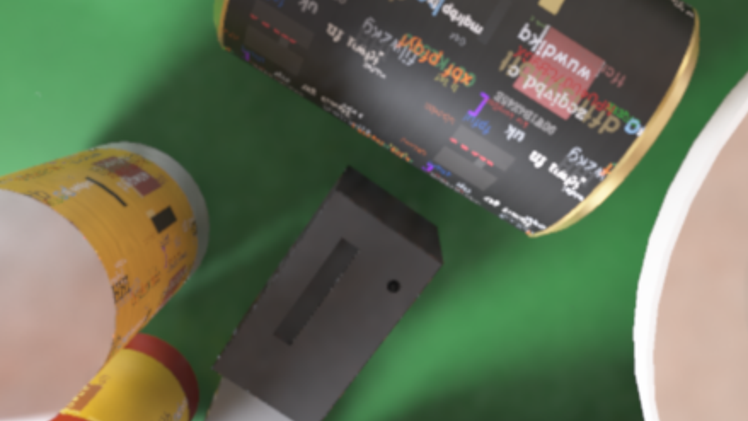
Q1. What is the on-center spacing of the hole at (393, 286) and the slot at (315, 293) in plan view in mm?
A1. 24 millimeters

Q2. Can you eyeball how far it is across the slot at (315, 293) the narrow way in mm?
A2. 7 millimeters

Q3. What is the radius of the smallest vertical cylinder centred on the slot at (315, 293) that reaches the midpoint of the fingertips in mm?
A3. 17 millimeters

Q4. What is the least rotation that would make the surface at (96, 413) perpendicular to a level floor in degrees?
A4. 0 degrees

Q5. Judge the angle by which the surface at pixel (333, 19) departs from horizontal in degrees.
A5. 23 degrees

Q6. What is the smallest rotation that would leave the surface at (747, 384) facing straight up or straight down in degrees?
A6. 24 degrees

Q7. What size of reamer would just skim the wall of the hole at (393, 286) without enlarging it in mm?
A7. 4 millimeters

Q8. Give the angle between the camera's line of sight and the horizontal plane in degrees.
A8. 77 degrees

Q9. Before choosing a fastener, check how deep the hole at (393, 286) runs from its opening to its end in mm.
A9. 8 millimeters

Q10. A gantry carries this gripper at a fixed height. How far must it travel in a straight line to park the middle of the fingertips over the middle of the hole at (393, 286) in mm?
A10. 7 millimeters

